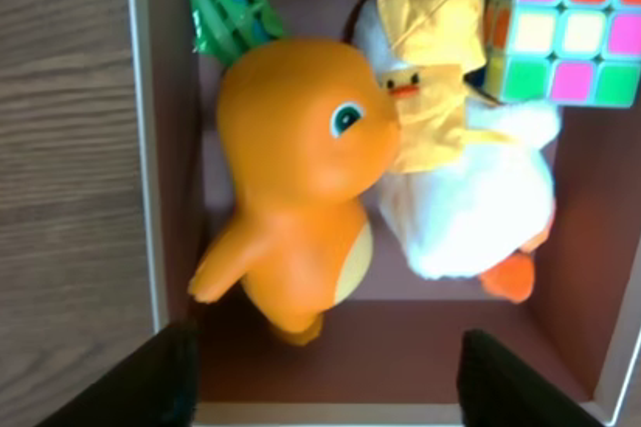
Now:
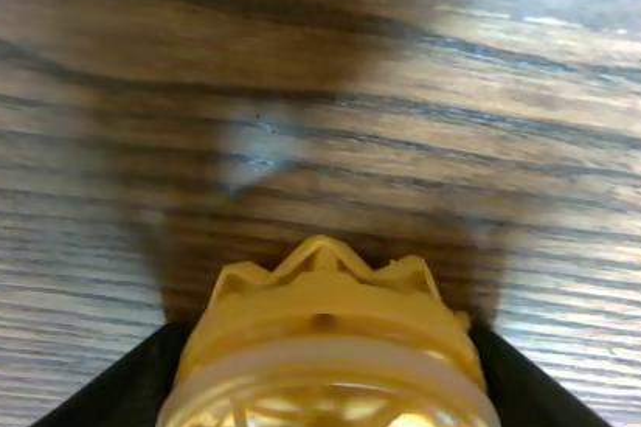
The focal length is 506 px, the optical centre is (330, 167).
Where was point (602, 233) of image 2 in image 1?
[11, 133]
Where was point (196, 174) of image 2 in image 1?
out of view
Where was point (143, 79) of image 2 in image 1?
out of view
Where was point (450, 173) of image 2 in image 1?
out of view
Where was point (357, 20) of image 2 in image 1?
out of view
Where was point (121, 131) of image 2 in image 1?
out of view
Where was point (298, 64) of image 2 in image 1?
out of view
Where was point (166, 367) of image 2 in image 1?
on the gripper
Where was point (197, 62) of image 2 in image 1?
out of view
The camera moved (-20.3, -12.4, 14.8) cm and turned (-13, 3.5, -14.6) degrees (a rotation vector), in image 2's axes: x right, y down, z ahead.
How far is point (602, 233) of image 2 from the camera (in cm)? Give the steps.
Same point in image 1: (11, 133)
Lens distortion: small
Without the rotation = (11, 133) rotated by (13, -3.5, 14.6) degrees = (-19, -83)
Parallax in x = -19 - 602 = -621 px
Pixels from centre = -19 - 330 = -349 px
Depth = (focal length * move right - pixels from centre * move ahead) / parallax = (506 * (-20.3) - (-349) * 14.8) / (-621) = (-10271.8 - (-5165.2)) / (-621) = -5106.6 / (-621) = 8.2 cm
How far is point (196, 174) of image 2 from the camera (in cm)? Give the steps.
Same point in image 1: out of view, so can't triangulate
Depth by eye ~ 7.6 cm
